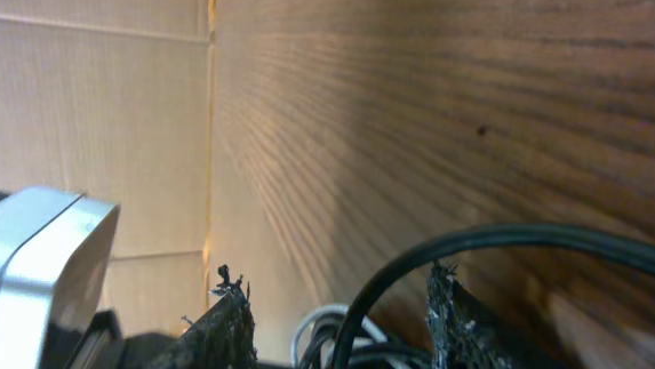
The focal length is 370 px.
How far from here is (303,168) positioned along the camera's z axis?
21.8 cm

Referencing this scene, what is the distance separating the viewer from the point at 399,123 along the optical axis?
127mm

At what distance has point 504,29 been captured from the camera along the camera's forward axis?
0.086 m

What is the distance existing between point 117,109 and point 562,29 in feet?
2.062

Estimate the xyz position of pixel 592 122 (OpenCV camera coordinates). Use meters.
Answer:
(0.050, -0.012, 0.069)

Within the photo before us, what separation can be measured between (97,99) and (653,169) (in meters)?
0.653

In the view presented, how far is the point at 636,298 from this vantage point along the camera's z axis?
0.207ft

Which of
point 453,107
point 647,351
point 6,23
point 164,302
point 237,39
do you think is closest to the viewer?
point 647,351

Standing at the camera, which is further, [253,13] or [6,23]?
[6,23]

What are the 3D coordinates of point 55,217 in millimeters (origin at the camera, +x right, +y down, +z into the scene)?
(-63, 8, 86)

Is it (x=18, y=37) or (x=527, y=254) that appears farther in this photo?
(x=18, y=37)

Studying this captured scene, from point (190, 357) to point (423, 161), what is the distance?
83 mm

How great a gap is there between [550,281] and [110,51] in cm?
63.4

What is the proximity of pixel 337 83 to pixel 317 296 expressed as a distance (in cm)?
11.1

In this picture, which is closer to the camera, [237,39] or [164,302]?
[237,39]

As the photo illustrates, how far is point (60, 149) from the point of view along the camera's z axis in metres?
0.562

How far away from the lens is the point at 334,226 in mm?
179

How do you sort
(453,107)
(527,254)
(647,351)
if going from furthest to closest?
(453,107)
(527,254)
(647,351)

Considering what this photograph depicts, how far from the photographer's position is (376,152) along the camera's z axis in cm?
14.2

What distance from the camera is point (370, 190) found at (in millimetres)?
146

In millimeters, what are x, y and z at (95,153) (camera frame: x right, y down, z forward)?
(-364, -49, 581)

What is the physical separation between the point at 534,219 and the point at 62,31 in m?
0.646

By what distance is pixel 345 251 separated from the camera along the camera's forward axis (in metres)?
0.168
